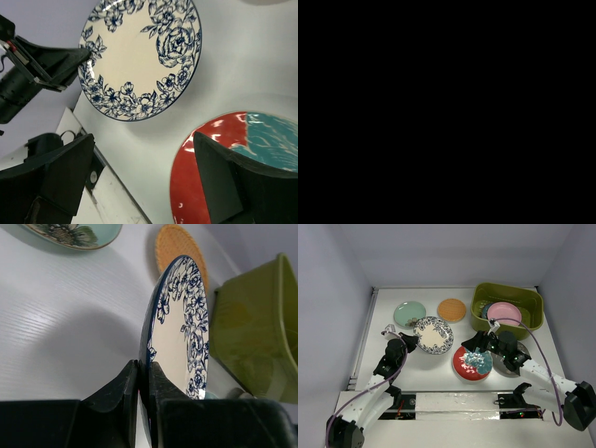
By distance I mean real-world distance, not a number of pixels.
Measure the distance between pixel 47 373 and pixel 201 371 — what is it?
189 mm

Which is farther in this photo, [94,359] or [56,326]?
[94,359]

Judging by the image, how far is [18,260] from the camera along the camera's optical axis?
0.749 feet

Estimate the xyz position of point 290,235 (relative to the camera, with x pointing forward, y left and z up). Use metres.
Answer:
(0.586, -0.404, 0.285)

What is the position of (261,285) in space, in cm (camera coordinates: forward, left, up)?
(41.8, -23.1, 10.3)

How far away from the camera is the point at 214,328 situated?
471 millimetres

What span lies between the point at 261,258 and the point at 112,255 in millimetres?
566

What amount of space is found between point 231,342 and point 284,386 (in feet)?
0.55

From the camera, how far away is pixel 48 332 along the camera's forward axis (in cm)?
23.8

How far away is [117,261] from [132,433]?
29.1 cm

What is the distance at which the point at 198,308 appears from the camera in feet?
0.81

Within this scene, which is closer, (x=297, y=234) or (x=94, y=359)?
(x=94, y=359)

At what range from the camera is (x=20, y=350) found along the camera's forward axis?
0.707 ft

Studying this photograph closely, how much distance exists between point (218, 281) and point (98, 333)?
0.42m

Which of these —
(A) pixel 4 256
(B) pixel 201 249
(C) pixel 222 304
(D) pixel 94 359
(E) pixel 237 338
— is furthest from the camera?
(B) pixel 201 249

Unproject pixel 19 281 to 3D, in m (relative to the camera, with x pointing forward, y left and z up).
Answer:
(0.225, 0.140, 0.058)

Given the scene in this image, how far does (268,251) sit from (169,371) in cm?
63.7

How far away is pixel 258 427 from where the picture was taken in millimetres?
30

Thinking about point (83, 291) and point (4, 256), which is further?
point (83, 291)

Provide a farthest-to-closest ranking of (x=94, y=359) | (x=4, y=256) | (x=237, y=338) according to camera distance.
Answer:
1. (x=237, y=338)
2. (x=94, y=359)
3. (x=4, y=256)

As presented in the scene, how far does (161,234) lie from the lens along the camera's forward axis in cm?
38.9

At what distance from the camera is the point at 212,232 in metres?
0.60

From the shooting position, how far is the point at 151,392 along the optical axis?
88 mm
